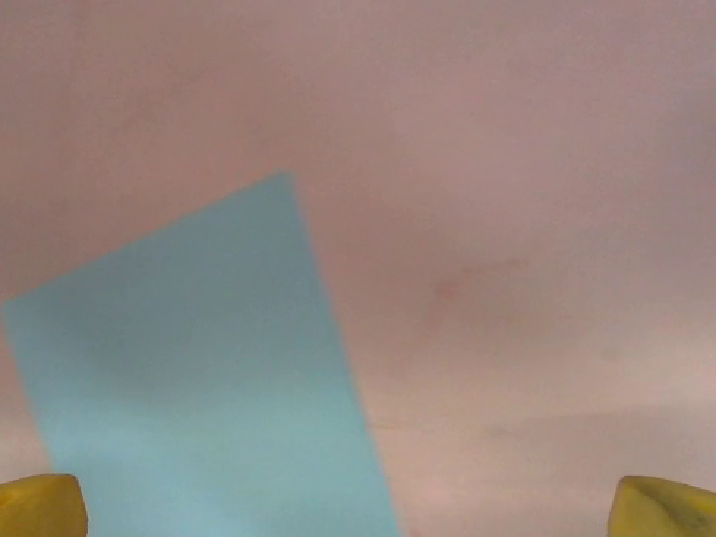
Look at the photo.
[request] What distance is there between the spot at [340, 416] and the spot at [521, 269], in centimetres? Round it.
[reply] roughly 7 cm
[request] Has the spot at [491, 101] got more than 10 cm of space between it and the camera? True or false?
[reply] true
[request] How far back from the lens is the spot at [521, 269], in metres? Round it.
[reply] roughly 0.14 m
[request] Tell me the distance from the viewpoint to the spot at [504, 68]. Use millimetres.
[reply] roughly 134 mm
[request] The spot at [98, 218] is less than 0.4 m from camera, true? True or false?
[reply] true
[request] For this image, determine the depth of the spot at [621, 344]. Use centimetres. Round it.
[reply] roughly 13 cm
